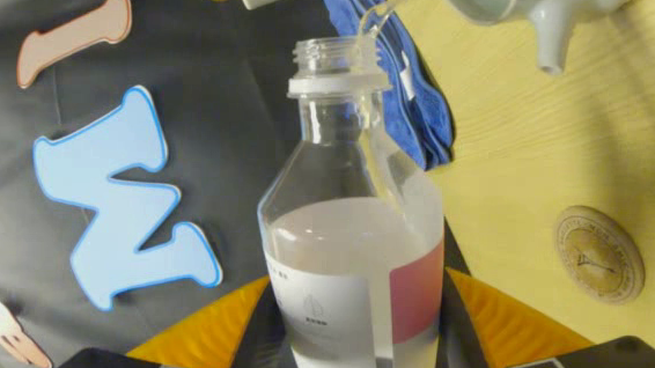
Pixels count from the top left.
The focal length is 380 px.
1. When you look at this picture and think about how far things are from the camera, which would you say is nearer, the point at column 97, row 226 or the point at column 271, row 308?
I'd say the point at column 271, row 308.
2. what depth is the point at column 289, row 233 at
The depth is 4.1 inches.
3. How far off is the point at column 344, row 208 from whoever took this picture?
Around 4.1 inches.
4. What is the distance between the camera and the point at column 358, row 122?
About 4.2 inches from the camera.
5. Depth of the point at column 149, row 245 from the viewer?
23.0 inches, roughly.
